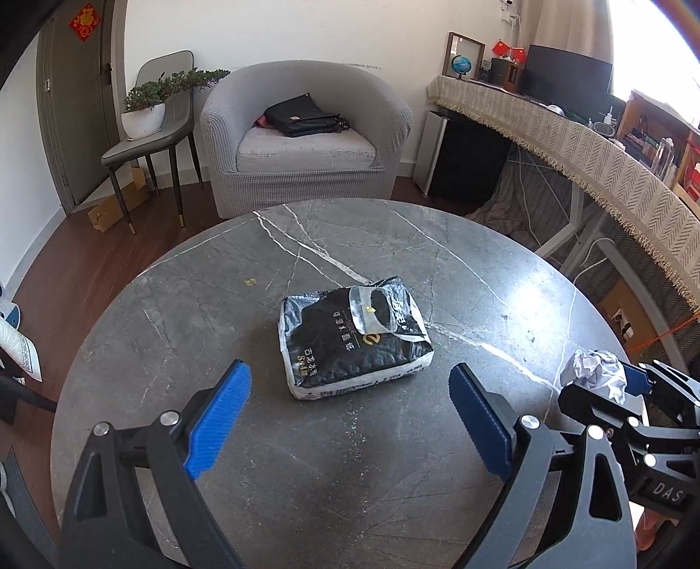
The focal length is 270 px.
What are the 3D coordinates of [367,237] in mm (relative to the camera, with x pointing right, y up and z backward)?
(17, 45, -223)

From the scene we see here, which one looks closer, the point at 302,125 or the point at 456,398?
the point at 456,398

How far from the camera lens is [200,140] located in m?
1.143

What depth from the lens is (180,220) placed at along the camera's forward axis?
3.329ft

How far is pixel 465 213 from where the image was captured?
1332 mm

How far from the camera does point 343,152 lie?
0.823 m

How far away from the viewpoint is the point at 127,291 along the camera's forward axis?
15.6cm

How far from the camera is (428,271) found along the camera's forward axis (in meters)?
0.202

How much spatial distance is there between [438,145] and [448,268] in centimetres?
126.4

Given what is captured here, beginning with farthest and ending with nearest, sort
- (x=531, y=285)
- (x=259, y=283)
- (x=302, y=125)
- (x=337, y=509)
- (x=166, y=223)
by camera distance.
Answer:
(x=166, y=223), (x=302, y=125), (x=531, y=285), (x=259, y=283), (x=337, y=509)

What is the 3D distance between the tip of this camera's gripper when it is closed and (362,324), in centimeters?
1.9

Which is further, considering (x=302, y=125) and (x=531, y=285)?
(x=302, y=125)

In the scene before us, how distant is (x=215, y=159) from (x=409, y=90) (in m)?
1.104

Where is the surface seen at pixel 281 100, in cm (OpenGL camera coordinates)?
(-30.3, 87.4, -99.2)

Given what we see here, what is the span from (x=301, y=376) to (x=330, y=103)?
1.233 metres

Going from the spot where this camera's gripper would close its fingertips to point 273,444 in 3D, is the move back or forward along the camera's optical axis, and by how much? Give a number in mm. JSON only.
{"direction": "back", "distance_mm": 21}

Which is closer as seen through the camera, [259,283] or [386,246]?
[259,283]

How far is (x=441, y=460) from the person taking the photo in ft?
0.360

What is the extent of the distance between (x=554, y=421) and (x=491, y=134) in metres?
1.483

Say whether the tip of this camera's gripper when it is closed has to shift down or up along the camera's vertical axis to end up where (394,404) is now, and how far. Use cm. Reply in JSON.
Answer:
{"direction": "down", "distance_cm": 2.5}

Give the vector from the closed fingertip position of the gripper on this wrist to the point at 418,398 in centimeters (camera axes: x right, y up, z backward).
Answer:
(3.9, -2.4, -0.2)

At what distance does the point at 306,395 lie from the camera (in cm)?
12.0

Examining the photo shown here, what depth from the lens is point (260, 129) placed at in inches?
36.76

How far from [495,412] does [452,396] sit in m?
0.031

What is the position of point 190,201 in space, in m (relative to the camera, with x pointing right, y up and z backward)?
(-0.821, 0.462, -1.184)

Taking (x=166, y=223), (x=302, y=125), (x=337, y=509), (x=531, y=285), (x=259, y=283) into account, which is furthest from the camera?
(x=166, y=223)

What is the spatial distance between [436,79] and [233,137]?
1.156 metres
